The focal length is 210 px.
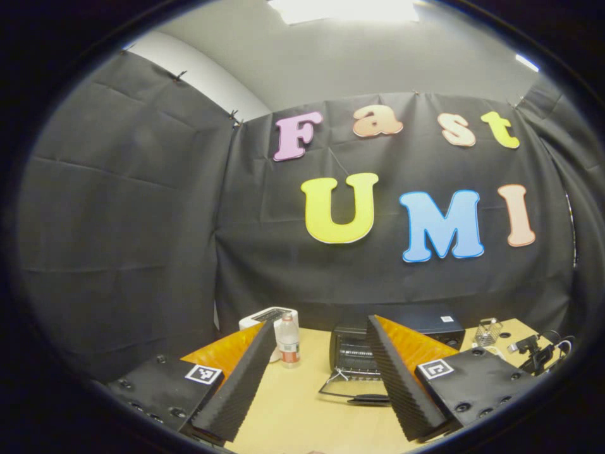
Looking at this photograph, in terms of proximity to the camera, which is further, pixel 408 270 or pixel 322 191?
pixel 322 191

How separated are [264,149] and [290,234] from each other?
0.608 metres

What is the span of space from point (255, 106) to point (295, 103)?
53.6 centimetres

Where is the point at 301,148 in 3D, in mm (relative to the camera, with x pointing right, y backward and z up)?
(-8, -1004, 476)

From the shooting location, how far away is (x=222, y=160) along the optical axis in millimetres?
1141

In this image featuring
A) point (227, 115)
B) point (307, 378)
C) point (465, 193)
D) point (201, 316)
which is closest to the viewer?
point (307, 378)

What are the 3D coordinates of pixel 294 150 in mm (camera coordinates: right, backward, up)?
(-45, -1021, 466)

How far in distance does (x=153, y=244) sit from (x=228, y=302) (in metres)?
0.560

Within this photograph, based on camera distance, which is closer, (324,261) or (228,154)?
(324,261)

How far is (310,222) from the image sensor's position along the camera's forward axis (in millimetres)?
887

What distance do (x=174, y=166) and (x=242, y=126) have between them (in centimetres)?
64.4

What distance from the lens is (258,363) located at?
9.3 centimetres

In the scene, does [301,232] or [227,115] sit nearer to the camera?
[301,232]

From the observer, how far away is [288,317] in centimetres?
54.8

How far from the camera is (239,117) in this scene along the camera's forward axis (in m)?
1.324

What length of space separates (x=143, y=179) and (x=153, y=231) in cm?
26.5

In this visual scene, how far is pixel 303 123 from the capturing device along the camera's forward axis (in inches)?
41.08

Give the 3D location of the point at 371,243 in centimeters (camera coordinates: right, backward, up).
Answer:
(28.1, -78.9, -7.4)

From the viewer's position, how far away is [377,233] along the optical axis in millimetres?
785

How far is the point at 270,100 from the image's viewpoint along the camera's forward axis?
215.0 cm

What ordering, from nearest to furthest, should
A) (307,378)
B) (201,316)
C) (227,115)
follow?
(307,378) < (201,316) < (227,115)

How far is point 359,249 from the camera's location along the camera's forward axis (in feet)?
2.639

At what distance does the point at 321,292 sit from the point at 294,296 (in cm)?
13.6
